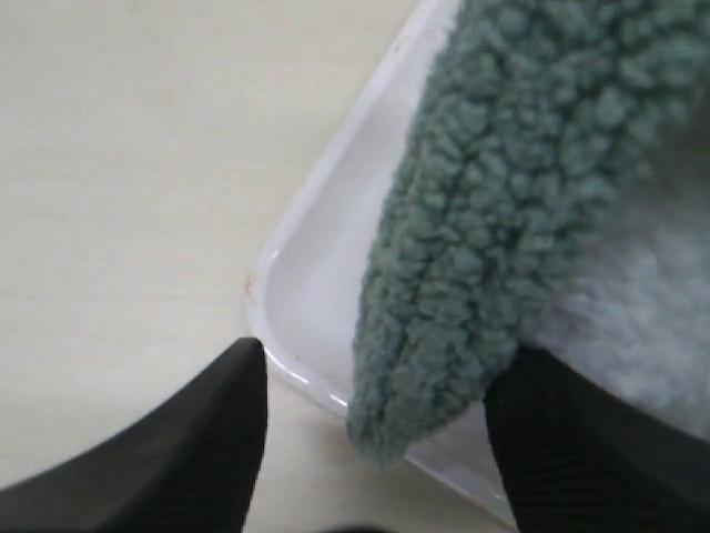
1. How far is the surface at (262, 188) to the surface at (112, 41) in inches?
4.0in
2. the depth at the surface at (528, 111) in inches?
2.9in
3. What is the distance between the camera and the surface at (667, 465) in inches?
2.5in
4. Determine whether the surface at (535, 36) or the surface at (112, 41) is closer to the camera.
the surface at (535, 36)
